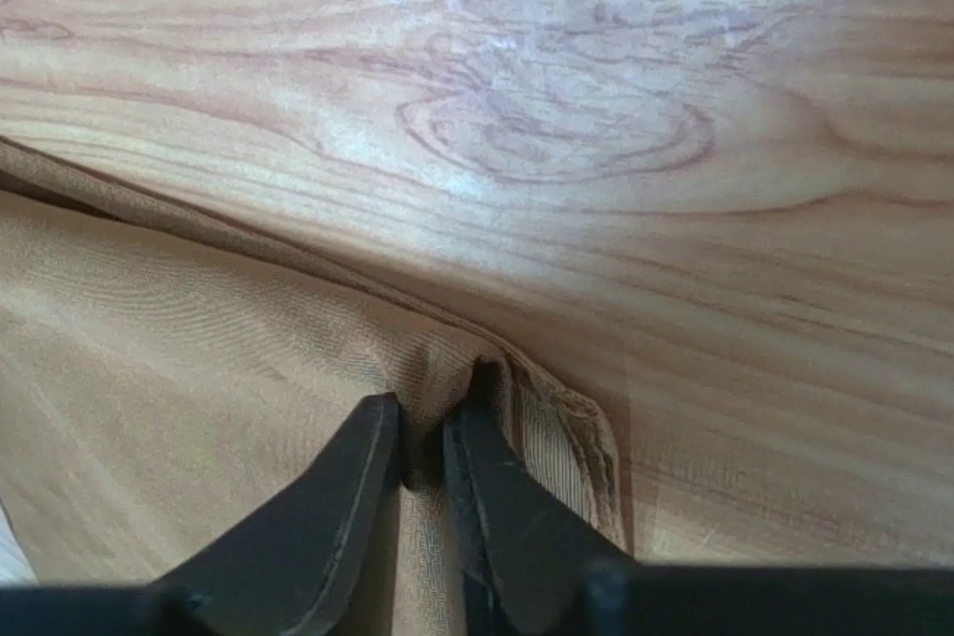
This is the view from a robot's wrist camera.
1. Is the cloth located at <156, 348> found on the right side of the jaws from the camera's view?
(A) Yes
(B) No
B
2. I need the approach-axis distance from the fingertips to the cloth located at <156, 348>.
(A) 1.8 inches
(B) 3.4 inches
A
